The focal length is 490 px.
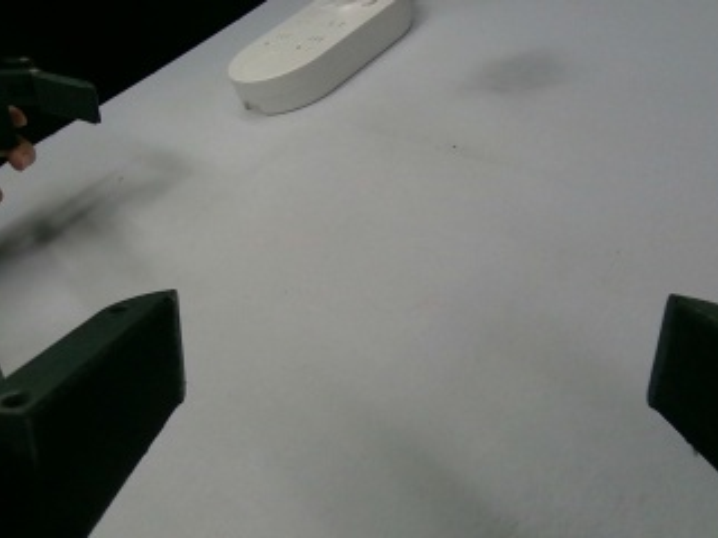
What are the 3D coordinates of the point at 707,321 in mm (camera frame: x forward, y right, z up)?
(77, 56, -8)

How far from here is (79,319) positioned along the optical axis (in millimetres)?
291

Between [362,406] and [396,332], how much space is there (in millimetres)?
36

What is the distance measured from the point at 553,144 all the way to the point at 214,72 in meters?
0.370

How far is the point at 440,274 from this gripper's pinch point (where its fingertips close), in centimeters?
11.5

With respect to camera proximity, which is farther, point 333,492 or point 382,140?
point 382,140

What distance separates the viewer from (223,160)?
14.35 inches

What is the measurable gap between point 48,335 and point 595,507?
297mm

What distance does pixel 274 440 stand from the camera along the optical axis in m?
0.195

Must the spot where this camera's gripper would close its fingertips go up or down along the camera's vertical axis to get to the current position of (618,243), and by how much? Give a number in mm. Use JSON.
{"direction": "up", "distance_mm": 20}

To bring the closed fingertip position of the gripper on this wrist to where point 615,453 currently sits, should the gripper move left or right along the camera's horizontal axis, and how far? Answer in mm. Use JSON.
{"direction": "right", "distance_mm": 71}

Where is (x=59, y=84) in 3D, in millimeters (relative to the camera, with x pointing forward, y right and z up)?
(311, -192, 119)

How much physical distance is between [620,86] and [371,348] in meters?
0.208

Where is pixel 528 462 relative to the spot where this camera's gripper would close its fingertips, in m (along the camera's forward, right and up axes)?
(0.047, 0.046, -0.055)

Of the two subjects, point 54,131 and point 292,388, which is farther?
point 54,131

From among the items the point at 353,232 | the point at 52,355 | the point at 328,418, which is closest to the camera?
the point at 52,355

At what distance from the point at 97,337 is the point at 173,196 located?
299 mm

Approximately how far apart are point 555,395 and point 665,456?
1.43 inches

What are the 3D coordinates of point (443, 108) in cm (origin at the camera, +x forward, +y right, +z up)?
(31.5, 5.4, 10.4)

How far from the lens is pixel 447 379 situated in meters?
0.188

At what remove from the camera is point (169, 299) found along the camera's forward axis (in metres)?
0.090

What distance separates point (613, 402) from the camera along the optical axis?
0.163m

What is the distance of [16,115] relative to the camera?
33.0cm

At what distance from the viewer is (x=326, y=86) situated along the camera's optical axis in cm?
37.8

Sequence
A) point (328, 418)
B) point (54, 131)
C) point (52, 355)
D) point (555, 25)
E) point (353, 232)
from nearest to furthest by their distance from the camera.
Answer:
point (52, 355), point (328, 418), point (353, 232), point (555, 25), point (54, 131)

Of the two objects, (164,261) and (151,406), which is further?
(164,261)

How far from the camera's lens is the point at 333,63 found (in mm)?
374
